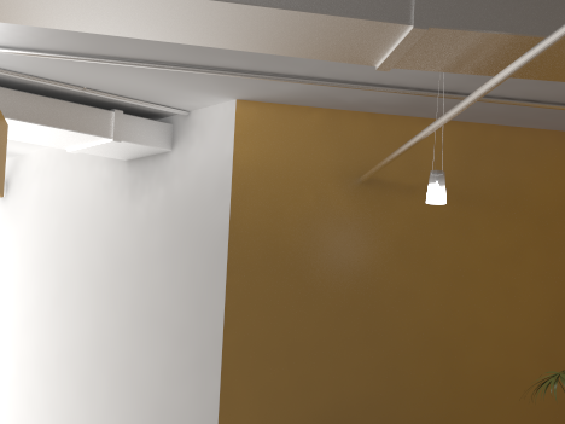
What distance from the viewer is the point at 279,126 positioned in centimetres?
1109

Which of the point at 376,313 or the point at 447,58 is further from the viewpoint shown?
the point at 376,313

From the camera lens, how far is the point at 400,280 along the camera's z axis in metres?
11.1

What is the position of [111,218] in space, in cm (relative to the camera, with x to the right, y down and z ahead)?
(-201, 8, 1280)

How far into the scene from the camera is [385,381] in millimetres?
10905

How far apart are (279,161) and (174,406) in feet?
9.21

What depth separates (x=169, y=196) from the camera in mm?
11841

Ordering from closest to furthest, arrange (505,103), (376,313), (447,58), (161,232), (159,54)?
1. (447,58)
2. (159,54)
3. (505,103)
4. (376,313)
5. (161,232)

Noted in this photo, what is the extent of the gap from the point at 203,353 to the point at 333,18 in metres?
5.07

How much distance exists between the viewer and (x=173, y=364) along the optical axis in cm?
1138

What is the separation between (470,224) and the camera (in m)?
11.2

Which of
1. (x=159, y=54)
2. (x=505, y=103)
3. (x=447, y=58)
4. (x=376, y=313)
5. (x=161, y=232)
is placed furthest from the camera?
(x=161, y=232)

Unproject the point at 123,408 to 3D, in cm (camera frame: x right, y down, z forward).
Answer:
(-180, 223, 1207)

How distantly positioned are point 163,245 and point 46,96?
1980mm

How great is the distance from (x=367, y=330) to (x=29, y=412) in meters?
5.30

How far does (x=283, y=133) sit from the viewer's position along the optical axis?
11089 millimetres

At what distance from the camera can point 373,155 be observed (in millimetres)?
11195

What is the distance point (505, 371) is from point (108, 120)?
4939mm

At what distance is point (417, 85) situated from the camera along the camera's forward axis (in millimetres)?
10065

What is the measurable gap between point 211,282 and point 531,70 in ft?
14.7

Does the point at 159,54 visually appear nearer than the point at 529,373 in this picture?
Yes

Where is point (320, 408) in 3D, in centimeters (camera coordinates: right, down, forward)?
(39, 200, 1078)

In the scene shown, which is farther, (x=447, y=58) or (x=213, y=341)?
(x=213, y=341)
